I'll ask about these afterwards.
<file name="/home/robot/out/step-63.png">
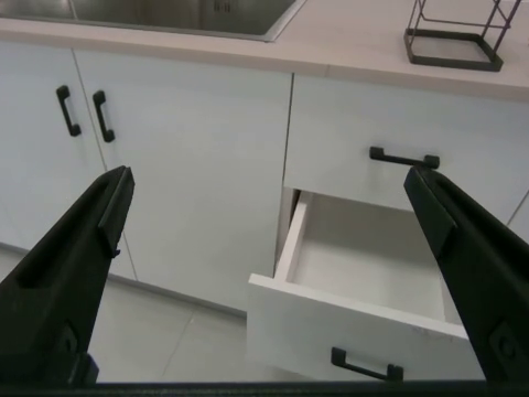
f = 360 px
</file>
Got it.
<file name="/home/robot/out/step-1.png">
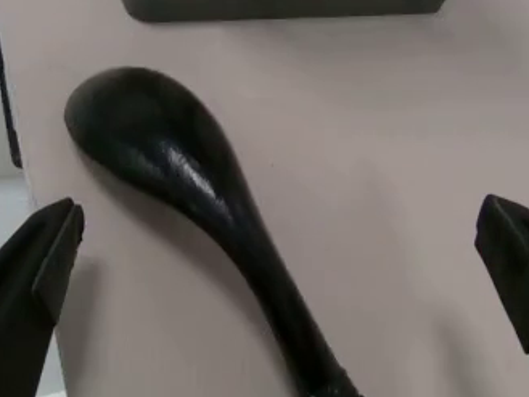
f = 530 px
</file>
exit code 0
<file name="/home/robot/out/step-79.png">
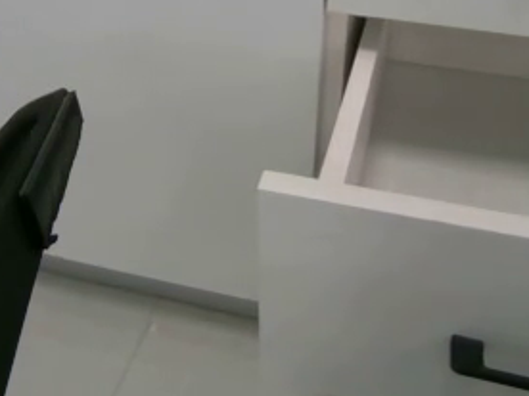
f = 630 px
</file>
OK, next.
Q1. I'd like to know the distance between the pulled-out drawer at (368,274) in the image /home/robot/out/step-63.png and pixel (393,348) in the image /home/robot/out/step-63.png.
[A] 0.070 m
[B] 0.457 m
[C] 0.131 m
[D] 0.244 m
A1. [D] 0.244 m

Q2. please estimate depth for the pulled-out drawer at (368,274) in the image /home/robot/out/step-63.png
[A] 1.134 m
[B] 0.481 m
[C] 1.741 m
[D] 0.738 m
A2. [D] 0.738 m

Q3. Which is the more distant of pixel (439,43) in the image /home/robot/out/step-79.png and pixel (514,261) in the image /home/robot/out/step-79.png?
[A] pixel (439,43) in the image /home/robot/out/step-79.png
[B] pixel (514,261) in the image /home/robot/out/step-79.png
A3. [A] pixel (439,43) in the image /home/robot/out/step-79.png

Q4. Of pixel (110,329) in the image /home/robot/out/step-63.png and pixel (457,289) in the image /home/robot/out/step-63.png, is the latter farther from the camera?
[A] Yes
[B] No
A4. [B] No

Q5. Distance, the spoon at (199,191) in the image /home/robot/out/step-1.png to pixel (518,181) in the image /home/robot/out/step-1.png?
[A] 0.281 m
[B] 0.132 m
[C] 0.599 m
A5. [B] 0.132 m

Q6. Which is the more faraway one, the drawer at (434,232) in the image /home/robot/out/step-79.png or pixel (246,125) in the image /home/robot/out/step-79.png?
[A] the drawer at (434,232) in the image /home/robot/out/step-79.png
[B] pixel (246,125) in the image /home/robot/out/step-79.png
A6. [B] pixel (246,125) in the image /home/robot/out/step-79.png

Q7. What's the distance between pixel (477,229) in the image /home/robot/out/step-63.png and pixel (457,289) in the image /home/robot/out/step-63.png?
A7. 0.018 m

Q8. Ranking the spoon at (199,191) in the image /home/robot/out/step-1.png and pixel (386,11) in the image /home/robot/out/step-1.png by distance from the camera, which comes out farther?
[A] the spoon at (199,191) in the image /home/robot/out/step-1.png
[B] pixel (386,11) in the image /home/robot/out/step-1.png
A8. [B] pixel (386,11) in the image /home/robot/out/step-1.png

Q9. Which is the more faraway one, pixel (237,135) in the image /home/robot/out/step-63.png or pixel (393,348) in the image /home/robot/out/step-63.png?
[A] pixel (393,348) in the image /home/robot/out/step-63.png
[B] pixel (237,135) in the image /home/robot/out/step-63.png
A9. [B] pixel (237,135) in the image /home/robot/out/step-63.png

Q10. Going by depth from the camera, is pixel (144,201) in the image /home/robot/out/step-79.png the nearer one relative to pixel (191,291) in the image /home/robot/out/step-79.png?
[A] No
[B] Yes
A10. [B] Yes

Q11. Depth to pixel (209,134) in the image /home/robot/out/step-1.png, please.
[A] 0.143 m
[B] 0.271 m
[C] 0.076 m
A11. [A] 0.143 m

